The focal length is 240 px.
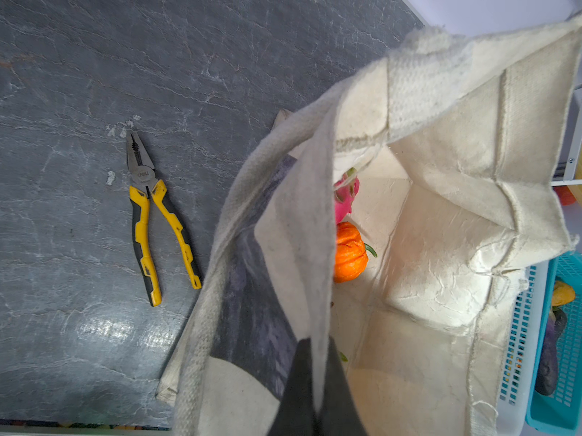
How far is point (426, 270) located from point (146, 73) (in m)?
0.39

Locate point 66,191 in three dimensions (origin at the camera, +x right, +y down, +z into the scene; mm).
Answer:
(-226, -25, 268)

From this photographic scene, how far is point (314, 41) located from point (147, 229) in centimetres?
33.8

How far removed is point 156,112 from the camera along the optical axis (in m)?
0.30

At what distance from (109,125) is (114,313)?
0.19 meters

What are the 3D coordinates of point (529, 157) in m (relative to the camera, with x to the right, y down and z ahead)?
(0.154, -0.037, 0.146)

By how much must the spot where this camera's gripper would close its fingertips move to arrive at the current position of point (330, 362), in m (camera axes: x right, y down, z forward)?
(0.005, -0.008, -0.019)

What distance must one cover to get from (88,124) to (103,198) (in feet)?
0.24

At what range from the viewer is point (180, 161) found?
0.30m

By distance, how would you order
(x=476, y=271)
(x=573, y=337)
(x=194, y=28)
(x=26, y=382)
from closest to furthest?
(x=476, y=271) → (x=26, y=382) → (x=194, y=28) → (x=573, y=337)

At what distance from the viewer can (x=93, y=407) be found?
0.28 metres

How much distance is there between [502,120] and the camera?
5.49 inches

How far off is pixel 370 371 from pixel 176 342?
0.763ft

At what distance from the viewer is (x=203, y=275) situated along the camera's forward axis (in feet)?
1.03

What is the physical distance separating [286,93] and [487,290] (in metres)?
0.34

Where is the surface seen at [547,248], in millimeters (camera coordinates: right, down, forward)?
(203, 23, 177)

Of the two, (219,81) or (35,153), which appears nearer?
(35,153)

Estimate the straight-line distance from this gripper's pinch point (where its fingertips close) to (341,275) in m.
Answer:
0.22

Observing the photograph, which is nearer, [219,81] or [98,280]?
[98,280]

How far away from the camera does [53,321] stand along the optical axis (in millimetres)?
266

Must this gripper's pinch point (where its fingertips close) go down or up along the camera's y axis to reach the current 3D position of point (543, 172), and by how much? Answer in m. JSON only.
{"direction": "up", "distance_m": 0.077}

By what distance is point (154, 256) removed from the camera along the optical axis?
11.63 inches

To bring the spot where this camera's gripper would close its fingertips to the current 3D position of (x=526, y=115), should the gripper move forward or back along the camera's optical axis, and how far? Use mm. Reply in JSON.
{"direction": "forward", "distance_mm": 36}

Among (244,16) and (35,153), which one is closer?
(35,153)

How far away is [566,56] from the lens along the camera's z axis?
106mm

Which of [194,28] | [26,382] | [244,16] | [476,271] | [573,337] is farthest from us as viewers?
[573,337]

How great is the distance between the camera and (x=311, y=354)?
0.08m
